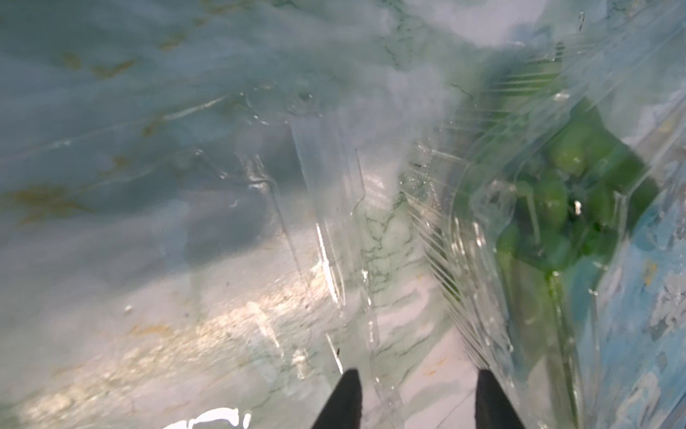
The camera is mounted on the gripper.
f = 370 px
- depth of the surface at (421, 48)
- about 12.6 cm
- How much is the distance from the surface at (25, 200) to the surface at (312, 95)?
- about 7.2 cm
- Estimate, in the real 3D scene, the distance from the surface at (239, 50) to the surface at (239, 345).
- about 8.7 cm
